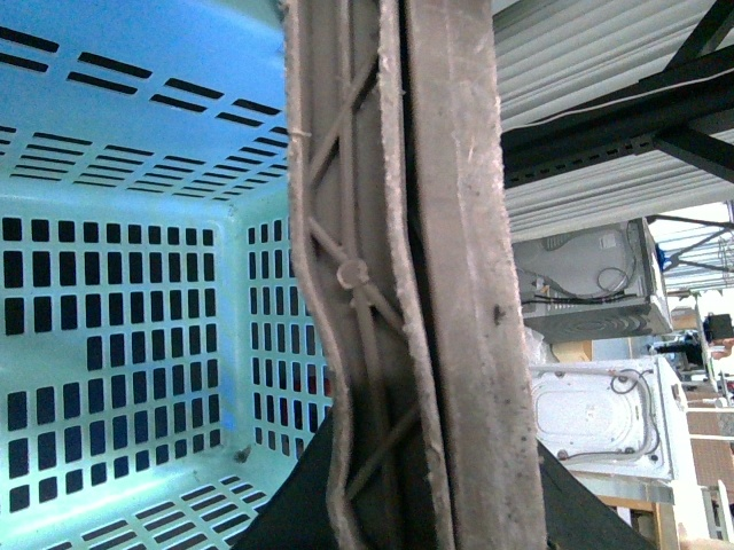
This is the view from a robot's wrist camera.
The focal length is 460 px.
<question>Given the spot at pixel <82, 289> and the spot at pixel <335, 377>, return the one closer to the camera.
A: the spot at pixel <82, 289>
B: the spot at pixel <335, 377></question>
<answer>B</answer>
<question>nearer the camera? the spot at pixel <590, 159> or the spot at pixel <288, 332>
A: the spot at pixel <590, 159>
B: the spot at pixel <288, 332></question>
<answer>B</answer>
<question>Please give distance of the spot at pixel <173, 151> from the spot at pixel <288, 332>.
A: 522 millimetres
B: 75 millimetres
C: 273 millimetres
D: 143 millimetres</question>
<answer>D</answer>
<question>Check whether the distance from the camera to the spot at pixel <173, 151> is below 100 millimetres.
A: Yes
B: No</question>
<answer>B</answer>
<question>I'd like the distance from the camera to the spot at pixel <278, 331>.
A: 40 millimetres
B: 81 millimetres
C: 162 millimetres
D: 326 millimetres</question>
<answer>D</answer>
<question>In this picture, how far from the camera is the spot at pixel <37, 509>?
A: 67 millimetres
B: 133 millimetres
C: 263 millimetres</question>
<answer>C</answer>
